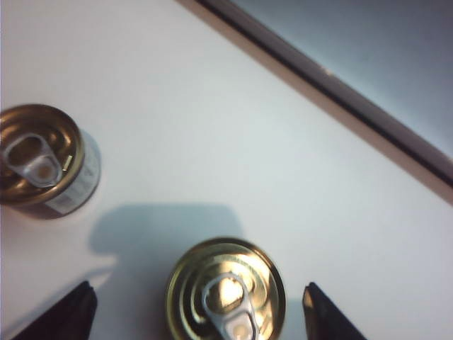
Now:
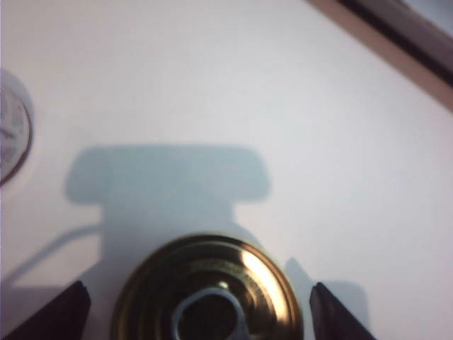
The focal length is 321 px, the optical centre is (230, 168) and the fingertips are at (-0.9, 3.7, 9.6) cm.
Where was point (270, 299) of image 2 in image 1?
[265, 282]
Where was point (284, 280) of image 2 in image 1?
[274, 271]
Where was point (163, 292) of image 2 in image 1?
[196, 276]
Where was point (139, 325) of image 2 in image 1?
[181, 296]
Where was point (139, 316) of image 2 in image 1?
[181, 291]
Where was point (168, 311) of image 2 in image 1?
[199, 288]
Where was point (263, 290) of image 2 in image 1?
[260, 276]
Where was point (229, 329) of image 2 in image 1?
[239, 301]
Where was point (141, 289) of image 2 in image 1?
[182, 274]
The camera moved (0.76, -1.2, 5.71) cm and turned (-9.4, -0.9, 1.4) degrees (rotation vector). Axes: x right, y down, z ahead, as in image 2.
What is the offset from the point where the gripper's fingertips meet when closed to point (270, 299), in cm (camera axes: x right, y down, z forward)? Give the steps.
In image 1: (265, 282)
Lens distortion: small
Without the rotation = (265, 282) rotated by (9.4, 0.9, -1.4) degrees = (271, 225)
Shift in y = 225 - 299 = -74 px
Pixels from centre = 225 - 168 = 57 px
Depth = (focal length * move down - pixels from centre * move ahead) / shift = (321 * (-1.2) - 57 * 5.71) / (-74) = (-385.2 - 325.47) / (-74) = -710.67 / (-74) = 9.6 cm
Right of the camera = (x - centre x) * depth / focal length = (270 - 230) * 9.6 / 321 = 1.2 cm
Down from the camera = (y - centre y) * depth / focal length = (299 - 168) * 9.6 / 321 = 3.9 cm
From the fingertips = (right, down, depth) - fingertips = (1.2, 3.9, 9.6) - (-0.9, 3.7, 9.6) = (2.1, 0.2, 0.0) cm
Would closing now pinch that exact spot? maybe
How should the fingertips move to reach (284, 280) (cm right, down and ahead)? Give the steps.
In image 1: (274, 271)
Lens distortion: small
Without the rotation = (274, 271) rotated by (9.4, 0.9, -1.4) degrees = (279, 214)
Shift in y = 214 - 280 = -66 px
Pixels from centre = 214 - 168 = 46 px
Depth = (focal length * move down - pixels from centre * move ahead) / shift = (321 * (-1.2) - 46 * 5.71) / (-66) = (-385.2 - 262.66) / (-66) = -647.86 / (-66) = 9.8 cm
Right of the camera = (x - centre x) * depth / focal length = (284 - 230) * 9.8 / 321 = 1.6 cm
Down from the camera = (y - centre y) * depth / focal length = (280 - 168) * 9.8 / 321 = 3.4 cm
From the fingertips = (right, down, depth) - fingertips = (1.6, 3.4, 9.8) - (-0.9, 3.7, 9.6) = (2.5, -0.3, 0.2) cm
Would closing now pinch that exact spot? maybe
